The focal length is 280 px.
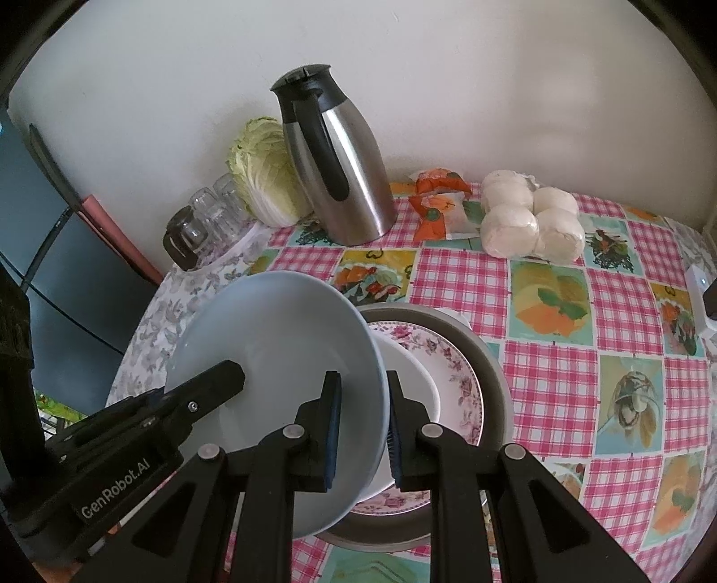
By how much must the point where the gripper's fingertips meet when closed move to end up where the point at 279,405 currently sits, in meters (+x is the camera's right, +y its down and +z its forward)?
(-0.042, 0.015, 0.006)

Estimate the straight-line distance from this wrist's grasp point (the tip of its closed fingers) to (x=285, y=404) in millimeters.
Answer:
41

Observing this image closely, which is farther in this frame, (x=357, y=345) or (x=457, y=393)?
(x=457, y=393)

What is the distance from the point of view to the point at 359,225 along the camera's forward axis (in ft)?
1.32

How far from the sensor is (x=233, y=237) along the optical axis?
0.54 metres

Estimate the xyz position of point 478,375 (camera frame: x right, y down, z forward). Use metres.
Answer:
(0.105, 0.059, 0.217)

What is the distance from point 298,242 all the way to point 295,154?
0.596 feet

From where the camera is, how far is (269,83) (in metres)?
0.38

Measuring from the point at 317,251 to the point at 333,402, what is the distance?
1.263 feet

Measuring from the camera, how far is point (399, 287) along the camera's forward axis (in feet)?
1.18

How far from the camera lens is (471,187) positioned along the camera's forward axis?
41.2 centimetres

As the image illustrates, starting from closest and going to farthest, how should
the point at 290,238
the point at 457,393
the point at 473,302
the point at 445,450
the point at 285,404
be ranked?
the point at 445,450
the point at 285,404
the point at 457,393
the point at 473,302
the point at 290,238

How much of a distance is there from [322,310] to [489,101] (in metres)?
0.46

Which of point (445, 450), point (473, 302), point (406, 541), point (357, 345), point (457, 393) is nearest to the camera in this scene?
point (445, 450)

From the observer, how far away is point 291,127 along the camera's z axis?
289 mm

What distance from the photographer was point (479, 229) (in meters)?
0.33

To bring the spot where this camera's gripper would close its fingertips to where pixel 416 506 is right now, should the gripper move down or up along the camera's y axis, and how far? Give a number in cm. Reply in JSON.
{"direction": "down", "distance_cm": 11.7}

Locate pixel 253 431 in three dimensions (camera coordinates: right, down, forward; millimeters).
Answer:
(-58, 68, 134)

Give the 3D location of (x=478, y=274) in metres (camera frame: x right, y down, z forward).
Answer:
(0.157, -0.043, 0.330)

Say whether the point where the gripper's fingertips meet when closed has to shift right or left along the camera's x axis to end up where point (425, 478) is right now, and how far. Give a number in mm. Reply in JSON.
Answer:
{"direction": "right", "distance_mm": 19}

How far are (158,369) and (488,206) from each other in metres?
0.63

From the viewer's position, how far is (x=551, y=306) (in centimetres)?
27.6

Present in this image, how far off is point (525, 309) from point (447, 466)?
0.951ft

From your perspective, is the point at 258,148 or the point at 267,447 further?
the point at 258,148

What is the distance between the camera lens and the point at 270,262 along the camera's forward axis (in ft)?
1.55

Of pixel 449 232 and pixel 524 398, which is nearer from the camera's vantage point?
pixel 524 398

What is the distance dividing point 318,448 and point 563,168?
1.870 ft
